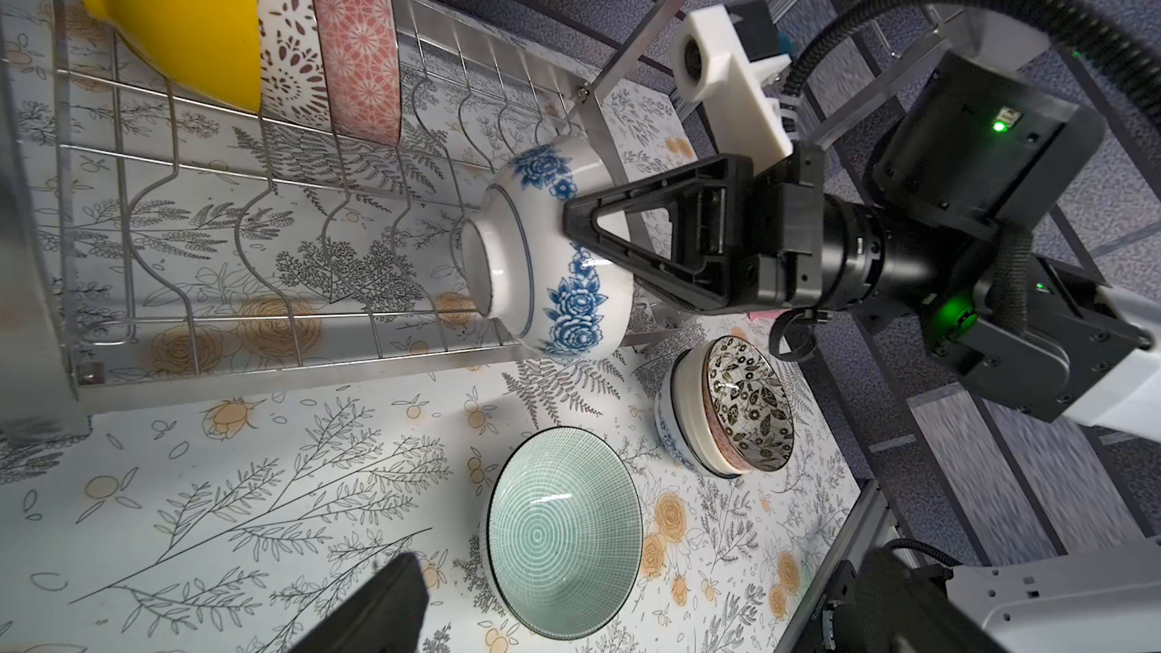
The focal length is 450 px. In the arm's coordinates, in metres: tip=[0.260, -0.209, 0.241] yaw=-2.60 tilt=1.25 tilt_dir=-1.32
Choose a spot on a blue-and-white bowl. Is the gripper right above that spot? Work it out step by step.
Blue-and-white bowl: pixel (546, 265)
Spot straight below the gripper: (355, 642)
Offset right in the image ≈ -0.005 m, after correcting for the viewing angle (in raw pixels, the point is right of the landing spot)
Offset up in the image ≈ 0.124 m
Image right, in the arm's axes = (cos(yaw), sin(yaw)) = (cos(-2.60), sin(-2.60)) = (-0.857, -0.516)
Image up, in the arm's axes = (-sin(yaw), cos(yaw)) = (0.516, -0.857)
Move = offset right · image right + offset up · image up = -0.005 · (-0.857, -0.516) + 0.124 · (0.516, -0.857) = (0.068, -0.104) m
New position = tip + move = (0.260, -0.209) + (0.068, -0.104) = (0.328, -0.313) m
Distance to move = √(0.068² + (-0.104)²) = 0.124 m
Lined up (within 0.02 m)? 0.124 ≥ 0.02, so no
